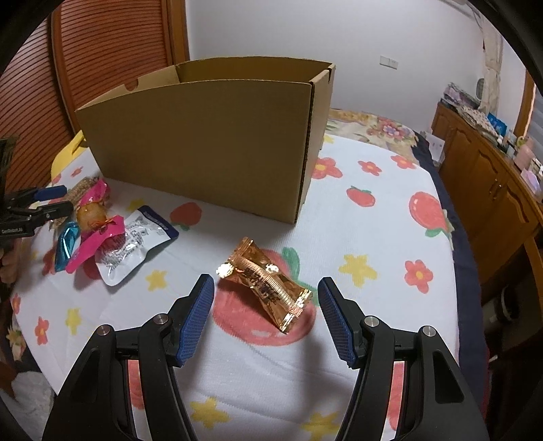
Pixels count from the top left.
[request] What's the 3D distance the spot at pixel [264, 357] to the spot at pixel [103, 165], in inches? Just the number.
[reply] 12.4
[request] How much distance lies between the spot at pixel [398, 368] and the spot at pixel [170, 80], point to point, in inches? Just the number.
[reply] 20.3
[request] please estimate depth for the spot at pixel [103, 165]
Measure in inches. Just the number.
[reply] 9.0
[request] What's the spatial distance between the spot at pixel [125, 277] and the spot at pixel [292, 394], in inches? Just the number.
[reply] 6.3
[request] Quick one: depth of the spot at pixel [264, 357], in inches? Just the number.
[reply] 4.6
